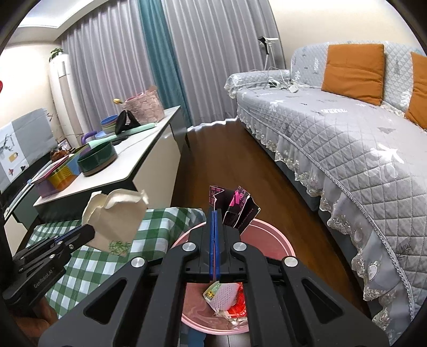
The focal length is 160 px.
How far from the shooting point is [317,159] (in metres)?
0.432

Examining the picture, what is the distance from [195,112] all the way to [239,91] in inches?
35.30

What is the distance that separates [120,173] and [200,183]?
665 mm

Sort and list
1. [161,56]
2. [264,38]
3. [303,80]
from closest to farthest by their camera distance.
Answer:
[303,80] < [264,38] < [161,56]

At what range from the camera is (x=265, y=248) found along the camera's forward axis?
32.2 cm

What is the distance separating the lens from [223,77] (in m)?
1.858

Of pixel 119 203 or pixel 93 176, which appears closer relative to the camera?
pixel 119 203

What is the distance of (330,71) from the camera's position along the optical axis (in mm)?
705

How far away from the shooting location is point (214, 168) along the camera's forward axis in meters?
1.112

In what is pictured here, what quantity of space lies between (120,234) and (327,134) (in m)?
0.506

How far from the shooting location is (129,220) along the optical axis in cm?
18.2

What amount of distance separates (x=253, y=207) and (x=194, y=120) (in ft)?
7.115

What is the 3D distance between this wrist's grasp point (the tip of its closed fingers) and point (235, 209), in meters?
0.019

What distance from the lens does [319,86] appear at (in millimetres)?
970

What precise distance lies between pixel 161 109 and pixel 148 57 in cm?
147.0

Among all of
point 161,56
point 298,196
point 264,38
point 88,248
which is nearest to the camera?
point 88,248

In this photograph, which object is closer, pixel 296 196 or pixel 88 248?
pixel 88 248

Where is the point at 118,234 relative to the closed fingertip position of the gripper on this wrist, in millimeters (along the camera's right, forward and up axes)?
(-120, 42, -38)

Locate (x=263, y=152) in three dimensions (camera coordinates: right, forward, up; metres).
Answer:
(0.365, 1.147, 0.163)

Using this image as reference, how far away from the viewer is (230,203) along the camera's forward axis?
13.6 cm

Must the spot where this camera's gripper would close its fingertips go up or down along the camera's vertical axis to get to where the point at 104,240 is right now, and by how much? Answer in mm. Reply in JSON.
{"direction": "down", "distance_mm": 42}

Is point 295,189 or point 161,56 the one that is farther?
point 161,56

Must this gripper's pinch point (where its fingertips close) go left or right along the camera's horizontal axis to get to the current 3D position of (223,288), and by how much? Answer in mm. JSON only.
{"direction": "right", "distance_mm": 28}

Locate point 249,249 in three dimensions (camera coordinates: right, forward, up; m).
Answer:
(0.018, 0.076, -0.038)

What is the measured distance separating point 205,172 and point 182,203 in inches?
11.90

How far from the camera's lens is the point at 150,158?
0.486 meters

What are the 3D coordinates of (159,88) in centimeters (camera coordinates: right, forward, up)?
(-68.2, 179.7, 110.7)
